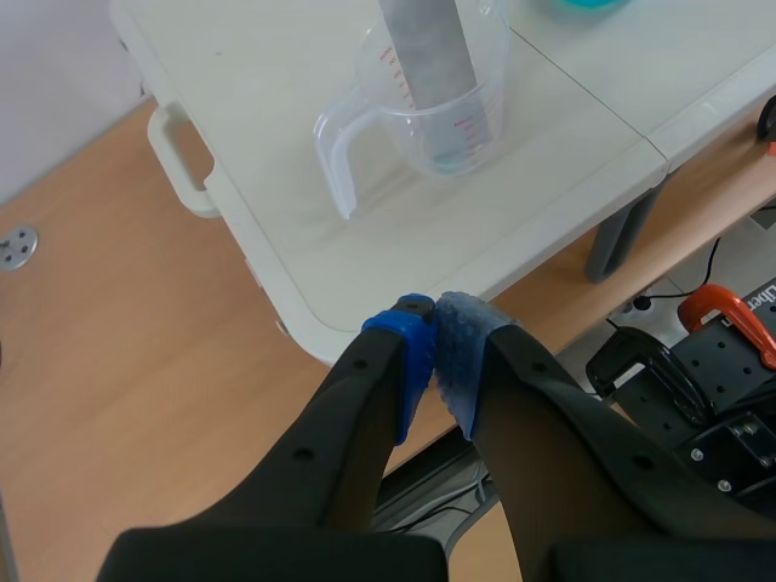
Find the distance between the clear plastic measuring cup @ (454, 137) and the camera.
About 28.9cm.
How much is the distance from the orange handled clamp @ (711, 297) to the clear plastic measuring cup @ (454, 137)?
About 33.2cm.
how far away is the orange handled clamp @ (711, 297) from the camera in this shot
About 45.6cm.
